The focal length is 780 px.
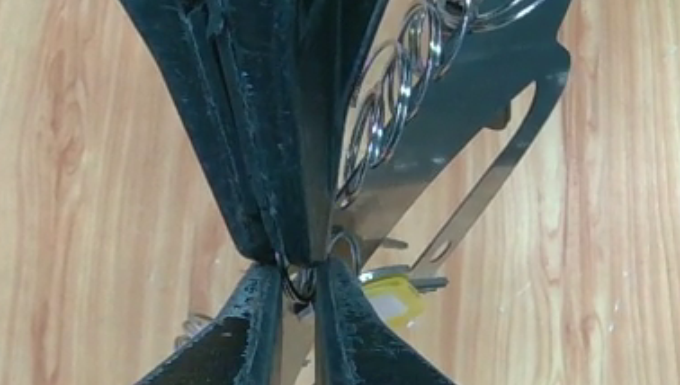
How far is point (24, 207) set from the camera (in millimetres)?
476

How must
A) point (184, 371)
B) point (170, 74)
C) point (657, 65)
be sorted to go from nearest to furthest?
point (184, 371), point (170, 74), point (657, 65)

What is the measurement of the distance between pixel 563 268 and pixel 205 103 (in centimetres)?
32.4

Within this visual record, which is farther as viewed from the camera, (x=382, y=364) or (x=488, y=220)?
(x=488, y=220)

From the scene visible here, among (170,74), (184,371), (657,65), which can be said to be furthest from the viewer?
(657,65)

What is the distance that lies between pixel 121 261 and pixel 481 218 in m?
0.209

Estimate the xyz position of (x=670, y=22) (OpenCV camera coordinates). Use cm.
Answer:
(17.5, -9.1, 41.8)

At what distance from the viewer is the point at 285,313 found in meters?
0.122

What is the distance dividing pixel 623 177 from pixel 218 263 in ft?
0.734

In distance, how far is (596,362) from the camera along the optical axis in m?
0.392

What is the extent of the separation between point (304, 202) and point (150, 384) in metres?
0.044

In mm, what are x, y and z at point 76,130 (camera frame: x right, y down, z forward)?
(-165, -39, 479)

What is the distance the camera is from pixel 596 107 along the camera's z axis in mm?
417

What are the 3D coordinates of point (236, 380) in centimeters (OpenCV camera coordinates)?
(-1.2, 2.1, 8.8)

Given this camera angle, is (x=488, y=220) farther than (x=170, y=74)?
Yes

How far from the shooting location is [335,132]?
135 millimetres

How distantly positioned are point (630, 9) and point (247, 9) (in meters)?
0.367

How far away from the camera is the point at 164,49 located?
11.1cm

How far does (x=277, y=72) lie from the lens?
4.34 inches

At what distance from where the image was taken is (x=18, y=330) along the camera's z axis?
46.1 cm

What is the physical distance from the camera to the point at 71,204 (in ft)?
1.542
